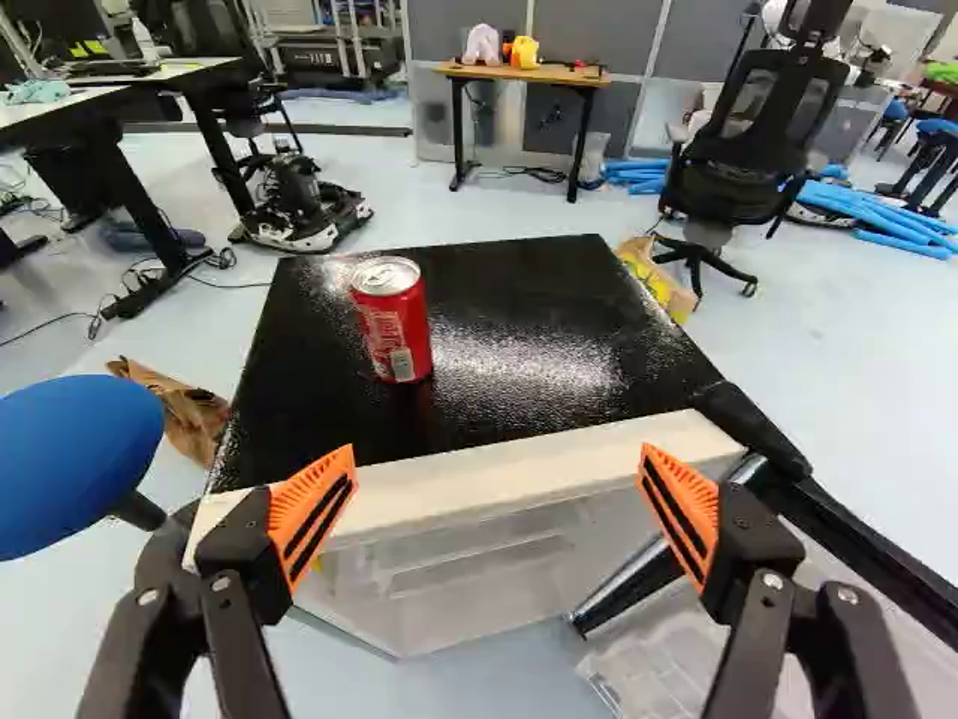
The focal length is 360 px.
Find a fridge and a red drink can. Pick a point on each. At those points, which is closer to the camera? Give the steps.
Fridge: pixel (526, 322), depth ≈ 40.8 cm
Red drink can: pixel (391, 321), depth ≈ 28.3 cm
Compare the depths: 28.3 < 40.8
Closer to the camera: red drink can
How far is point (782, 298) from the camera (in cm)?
187.1
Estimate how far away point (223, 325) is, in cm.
156.3
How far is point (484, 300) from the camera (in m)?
0.435
